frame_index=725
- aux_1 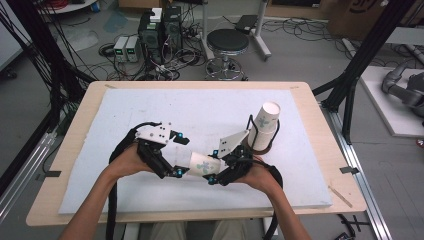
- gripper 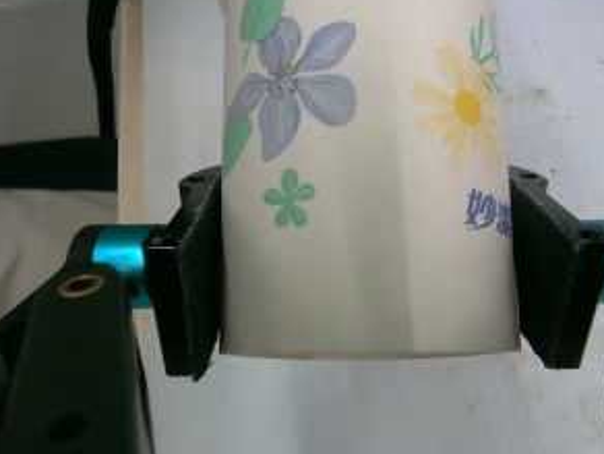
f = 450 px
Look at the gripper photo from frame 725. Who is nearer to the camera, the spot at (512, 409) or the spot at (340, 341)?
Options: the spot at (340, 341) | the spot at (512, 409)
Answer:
the spot at (340, 341)
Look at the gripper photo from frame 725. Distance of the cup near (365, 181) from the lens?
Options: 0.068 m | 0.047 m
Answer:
0.068 m
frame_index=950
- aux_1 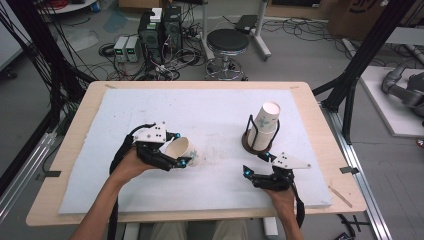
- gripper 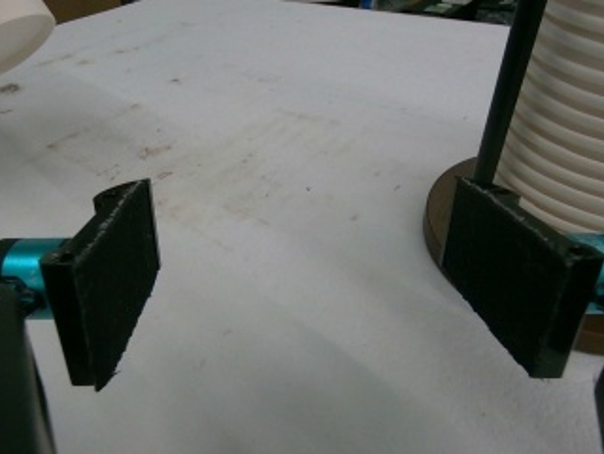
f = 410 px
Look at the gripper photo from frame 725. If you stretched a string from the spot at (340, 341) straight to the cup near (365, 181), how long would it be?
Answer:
0.025 m
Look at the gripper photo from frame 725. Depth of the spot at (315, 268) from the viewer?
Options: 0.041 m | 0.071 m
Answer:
0.071 m
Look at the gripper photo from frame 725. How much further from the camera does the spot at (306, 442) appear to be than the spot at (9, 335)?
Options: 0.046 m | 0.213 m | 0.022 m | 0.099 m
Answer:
0.099 m
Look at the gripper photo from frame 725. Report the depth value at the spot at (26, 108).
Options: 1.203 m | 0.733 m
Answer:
1.203 m
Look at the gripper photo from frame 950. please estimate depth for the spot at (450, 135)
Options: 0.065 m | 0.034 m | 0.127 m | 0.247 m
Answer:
0.247 m
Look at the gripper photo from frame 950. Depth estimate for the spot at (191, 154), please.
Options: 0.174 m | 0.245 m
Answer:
0.245 m
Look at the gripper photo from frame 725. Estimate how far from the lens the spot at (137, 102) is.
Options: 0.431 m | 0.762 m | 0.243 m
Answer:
0.243 m
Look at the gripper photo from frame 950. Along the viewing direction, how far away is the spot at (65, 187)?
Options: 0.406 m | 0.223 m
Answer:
0.223 m
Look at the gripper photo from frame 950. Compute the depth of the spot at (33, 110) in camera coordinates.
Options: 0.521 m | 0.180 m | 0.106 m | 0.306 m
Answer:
0.306 m
